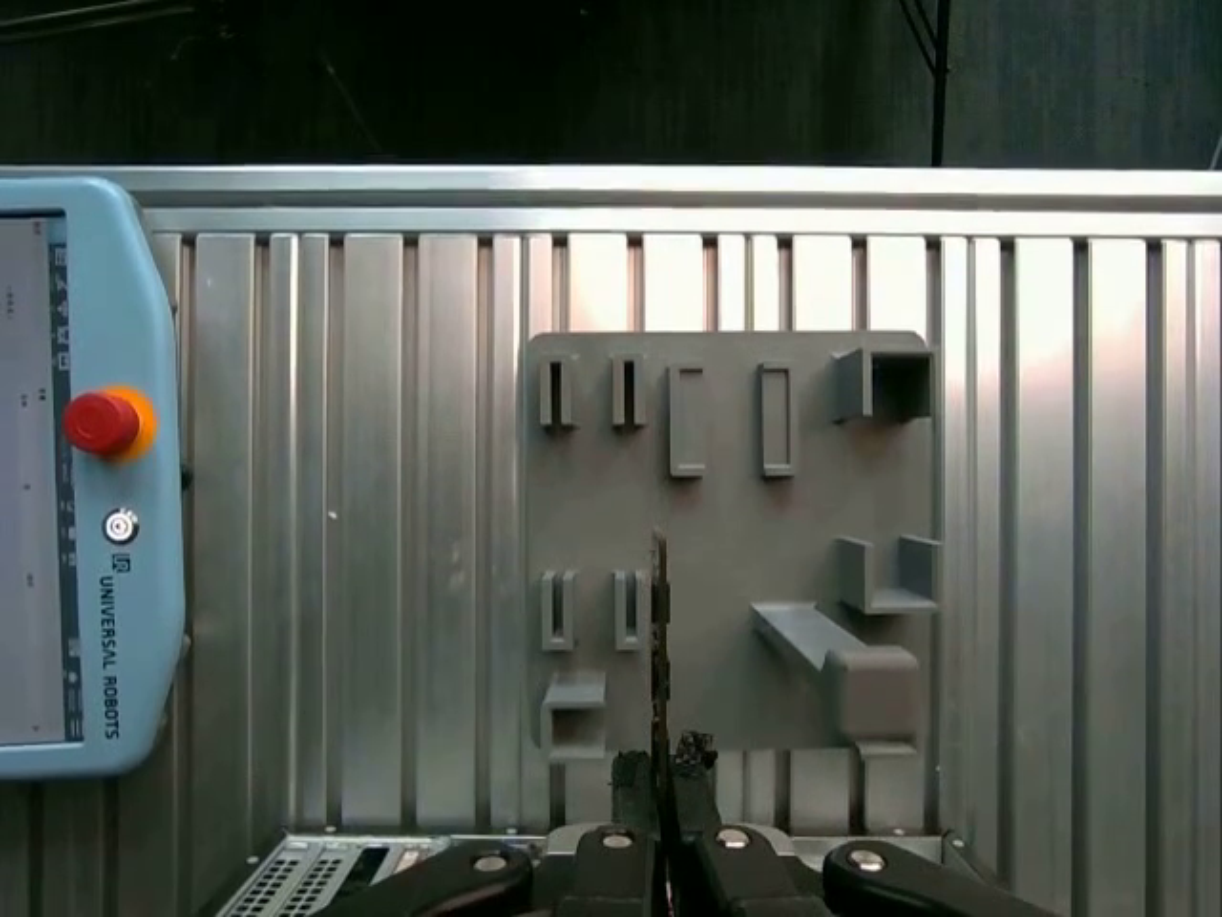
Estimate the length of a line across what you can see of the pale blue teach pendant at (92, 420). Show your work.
True size ≈ 28.9 cm
Endpoints: (92, 178), (92, 774)
Apparent size = 774 − 178 = 596 px
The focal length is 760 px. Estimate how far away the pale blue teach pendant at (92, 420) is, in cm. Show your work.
Depth = focal length × true size / apparent size = 760 × 28.9 / 596 = 36.9 cm
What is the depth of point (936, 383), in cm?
35.7
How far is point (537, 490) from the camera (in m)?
0.391
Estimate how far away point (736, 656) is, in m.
0.392
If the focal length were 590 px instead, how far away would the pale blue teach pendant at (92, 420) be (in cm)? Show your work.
Depth = focal length × true size / apparent size = 590 × 28.9 / 596 = 28.6 cm
